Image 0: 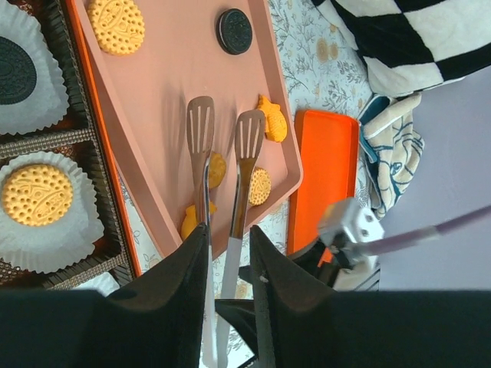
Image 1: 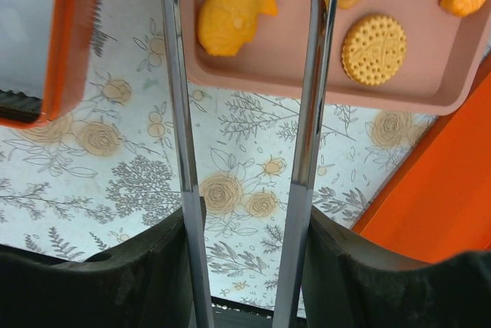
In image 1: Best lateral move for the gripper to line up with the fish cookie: right.
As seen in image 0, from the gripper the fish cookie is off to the left.
